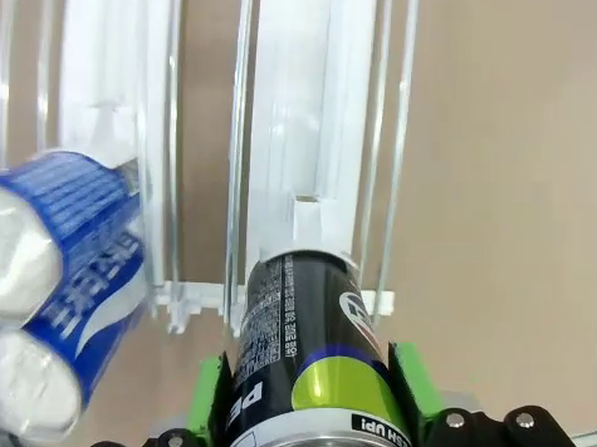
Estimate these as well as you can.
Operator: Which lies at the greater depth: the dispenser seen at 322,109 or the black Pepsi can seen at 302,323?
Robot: Looks like the dispenser.
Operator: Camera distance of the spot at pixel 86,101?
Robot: It's 24.2 cm away.
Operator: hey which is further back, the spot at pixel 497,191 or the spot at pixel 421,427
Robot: My answer is the spot at pixel 497,191.
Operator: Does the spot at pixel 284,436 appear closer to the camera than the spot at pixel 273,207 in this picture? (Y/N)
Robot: Y
